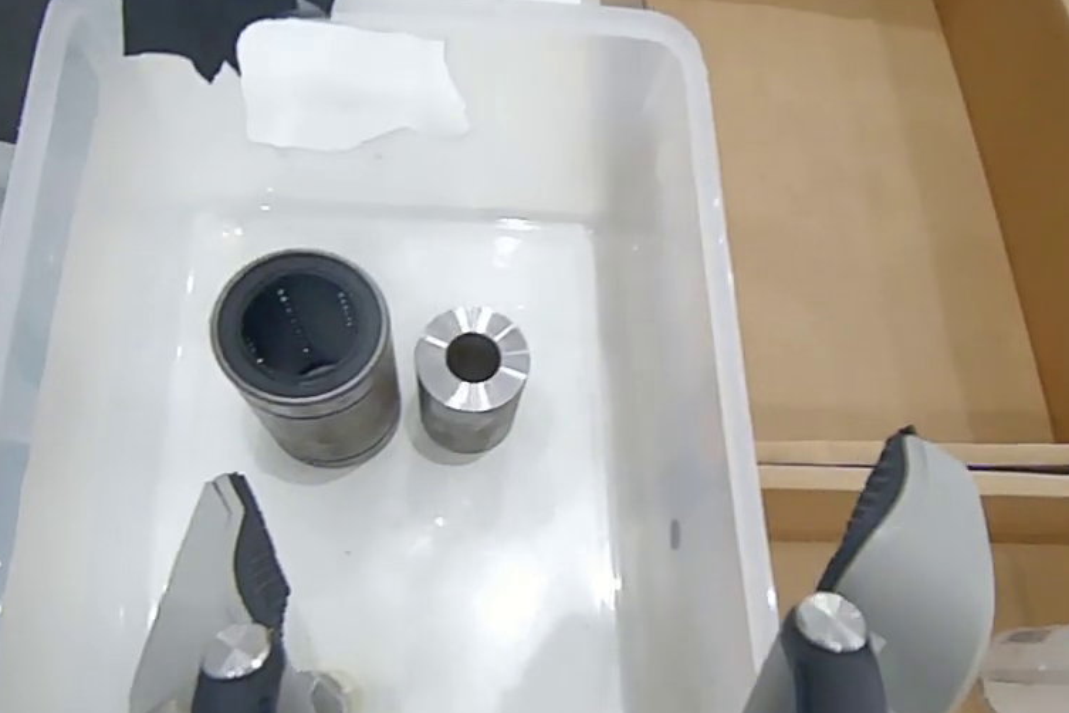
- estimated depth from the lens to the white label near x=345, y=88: 232 millimeters.
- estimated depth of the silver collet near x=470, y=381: 244 millimeters.
